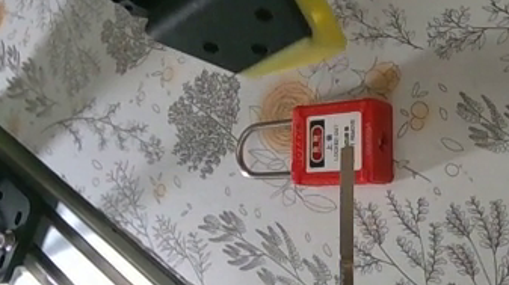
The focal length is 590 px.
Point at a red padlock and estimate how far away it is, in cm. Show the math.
Location: (323, 127)
Opposite edges: (313, 104), (316, 184)
Span in the image = sqrt((316 - 313)^2 + (184 - 104)^2) = 80 px
Real span: about 3.8 cm
Distance = focal length * real span / span in the image = 590 * 3.8 / 80 = 28.0 cm
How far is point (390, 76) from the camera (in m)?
0.286
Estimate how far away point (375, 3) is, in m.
0.296
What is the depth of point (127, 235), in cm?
37.0
